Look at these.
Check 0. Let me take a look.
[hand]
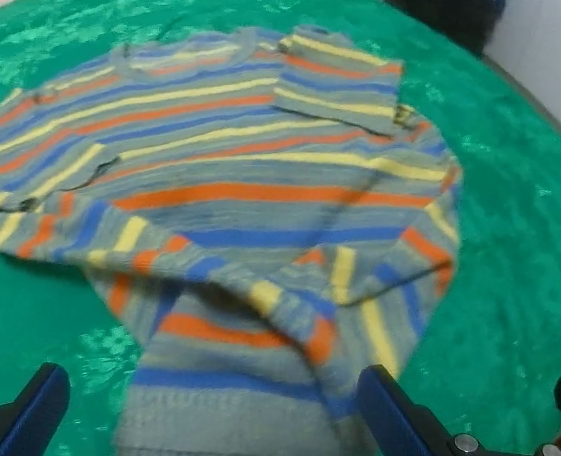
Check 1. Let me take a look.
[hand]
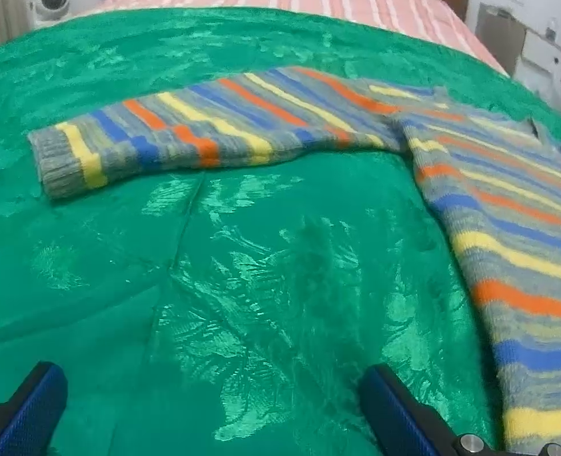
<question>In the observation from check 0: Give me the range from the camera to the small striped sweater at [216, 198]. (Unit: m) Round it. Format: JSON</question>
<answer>{"result_m": 0.20}</answer>
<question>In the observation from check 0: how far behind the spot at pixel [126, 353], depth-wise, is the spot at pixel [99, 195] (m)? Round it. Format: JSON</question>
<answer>{"result_m": 0.04}</answer>
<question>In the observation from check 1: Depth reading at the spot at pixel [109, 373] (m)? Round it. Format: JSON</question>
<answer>{"result_m": 0.09}</answer>
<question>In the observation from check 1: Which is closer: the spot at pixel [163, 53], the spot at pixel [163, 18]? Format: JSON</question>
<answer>{"result": "spot at pixel [163, 53]"}</answer>
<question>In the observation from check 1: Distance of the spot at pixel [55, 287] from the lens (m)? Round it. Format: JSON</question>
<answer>{"result_m": 0.12}</answer>
